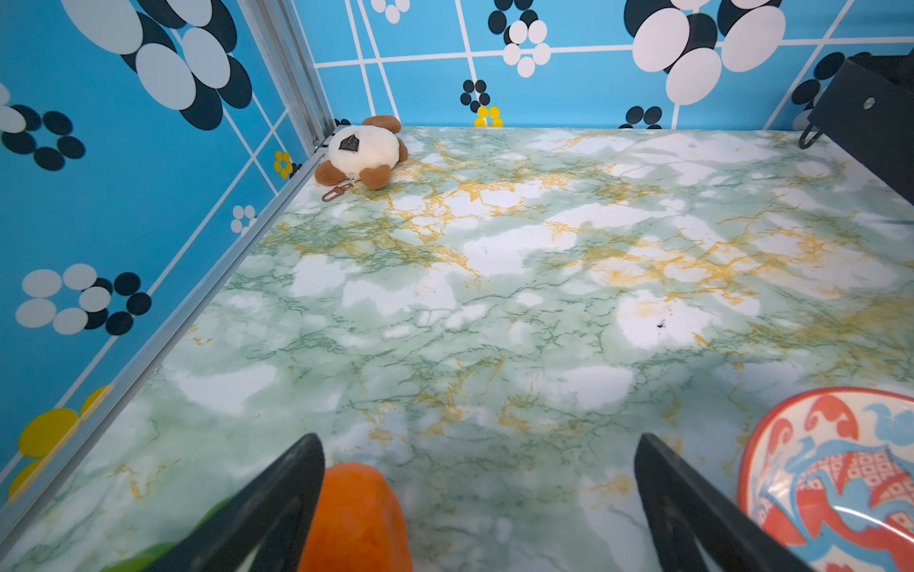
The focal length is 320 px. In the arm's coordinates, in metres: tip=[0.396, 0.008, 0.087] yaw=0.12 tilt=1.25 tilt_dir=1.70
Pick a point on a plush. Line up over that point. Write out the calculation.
Plush: at (366, 148)
Where the gripper would land: (479, 510)
Gap right in the picture: about -0.104 m
Gap up in the picture: about 0.268 m
Picture right, in the arm's axes = (cos(yaw), sin(yaw)) = (cos(0.12), sin(0.12)) = (0.993, 0.120)
Picture up, in the arm's axes = (-sin(yaw), cos(yaw)) = (-0.120, 0.993)
Move = gap right * picture right + gap up * picture up = -0.104 * (0.993, 0.120) + 0.268 * (-0.120, 0.993) = (-0.135, 0.254) m
Target = tip + move = (0.396, 0.008) + (-0.135, 0.254) = (0.261, 0.262) m
Distance to move = sqrt((-0.135)^2 + 0.254^2) = 0.288 m
Lined up to begin with (within 0.02 m)? 0.288 >= 0.02, so no
